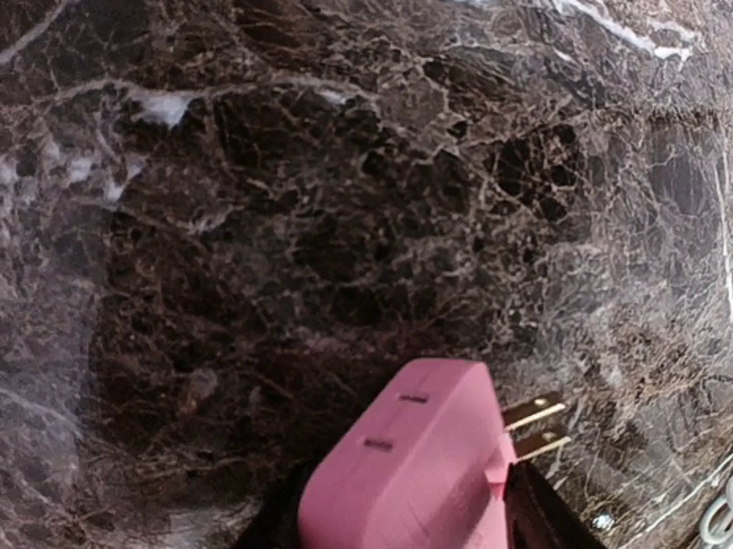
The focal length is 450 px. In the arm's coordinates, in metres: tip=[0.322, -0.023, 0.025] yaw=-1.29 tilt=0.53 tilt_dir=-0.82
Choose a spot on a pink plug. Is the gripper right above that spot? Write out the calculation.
Pink plug: pixel (411, 483)
Spot straight below the gripper: (420, 484)
Error right in the picture ≈ -0.011 m
Error up in the picture ≈ 0.019 m
Picture right, in the arm's axes = (cos(yaw), sin(yaw)) = (cos(-1.29), sin(-1.29)) = (0.277, -0.961)
Picture up, in the arm's axes = (-sin(yaw), cos(yaw)) = (0.961, 0.277)
Move = error right × picture right + error up × picture up = -0.011 × (0.277, -0.961) + 0.019 × (0.961, 0.277) = (0.015, 0.016) m
Goal = tip + move = (0.322, -0.023) + (0.015, 0.016) = (0.337, -0.007) m
Distance to move = √(0.015² + 0.016²) = 0.022 m
Lined up (within 0.02 m)? 0.022 ≥ 0.02, so no
